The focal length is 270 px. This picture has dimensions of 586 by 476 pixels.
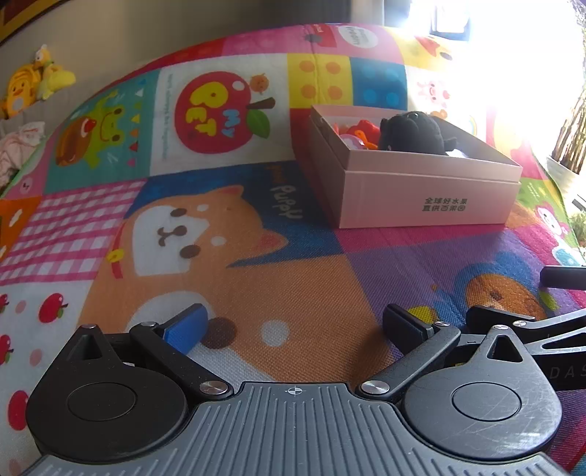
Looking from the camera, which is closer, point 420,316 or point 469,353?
point 469,353

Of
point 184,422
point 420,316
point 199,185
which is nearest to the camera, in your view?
point 184,422

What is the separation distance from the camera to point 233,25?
88.4 centimetres

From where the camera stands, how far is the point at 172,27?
0.82 m

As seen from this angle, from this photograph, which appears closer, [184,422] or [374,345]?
[184,422]

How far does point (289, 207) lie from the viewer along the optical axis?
0.832 feet

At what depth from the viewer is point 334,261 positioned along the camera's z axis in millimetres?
194

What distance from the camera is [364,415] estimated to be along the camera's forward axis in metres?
0.05

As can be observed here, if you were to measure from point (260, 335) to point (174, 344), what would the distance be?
0.06m

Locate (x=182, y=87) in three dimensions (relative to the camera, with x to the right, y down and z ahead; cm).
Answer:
(-16.4, -22.6, 33.2)

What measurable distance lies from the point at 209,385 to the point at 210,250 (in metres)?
0.15

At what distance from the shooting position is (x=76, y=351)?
6.6 centimetres

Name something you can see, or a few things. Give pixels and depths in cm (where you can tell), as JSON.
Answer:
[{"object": "pink cardboard box", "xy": [421, 190], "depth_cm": 20.6}, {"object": "play mat", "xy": [220, 183], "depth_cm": 29.6}, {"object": "black plush toy", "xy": [414, 134], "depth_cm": 21.4}, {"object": "plant", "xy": [571, 139]}]

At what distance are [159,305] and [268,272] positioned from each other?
0.256 feet

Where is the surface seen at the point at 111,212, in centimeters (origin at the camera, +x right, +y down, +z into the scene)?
(-20.2, -3.3, 25.5)

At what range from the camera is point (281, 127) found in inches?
14.42

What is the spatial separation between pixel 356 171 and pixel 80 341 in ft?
0.64

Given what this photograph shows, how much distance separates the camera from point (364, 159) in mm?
189
